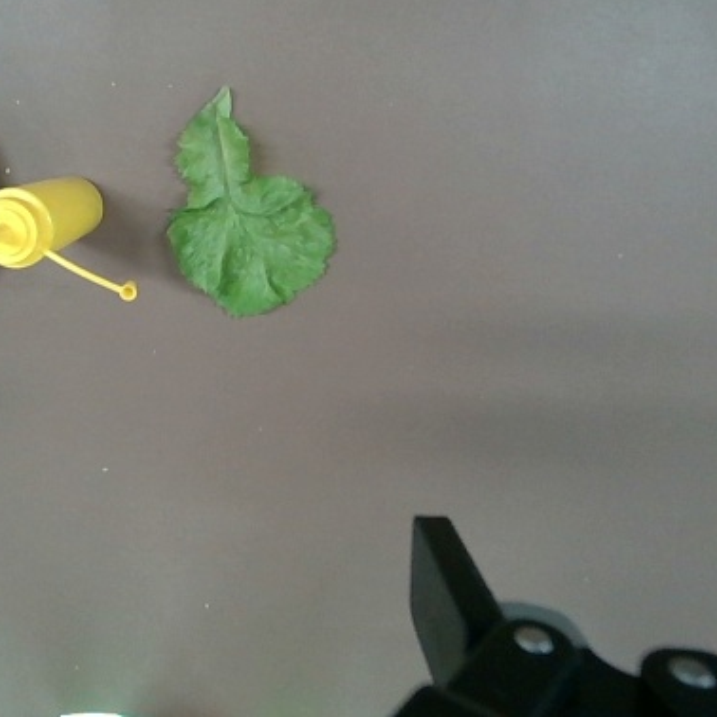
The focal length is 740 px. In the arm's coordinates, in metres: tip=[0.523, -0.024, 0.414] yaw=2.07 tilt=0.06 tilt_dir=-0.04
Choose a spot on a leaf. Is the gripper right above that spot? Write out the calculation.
Leaf: at (253, 241)
Spot straight below the gripper: (247, 256)
Offset right in the image: about 0.005 m
Offset up in the image: about 0.011 m
Image right, in the arm's axes = (cos(yaw), sin(yaw)) = (cos(2.07), sin(2.07)) = (-0.479, 0.878)
Image up, in the arm's axes = (-sin(yaw), cos(yaw)) = (-0.878, -0.479)
Move = offset right * image right + offset up * image up = 0.005 * (-0.479, 0.878) + 0.011 * (-0.878, -0.479) = (-0.012, -0.001) m
New position = tip + move = (0.523, -0.024) + (-0.012, -0.001) = (0.511, -0.025) m
Length of the move = sqrt((-0.012)^2 + (-0.001)^2) = 0.012 m
Lined up (within 0.02 m)? 0.012 < 0.02, so yes
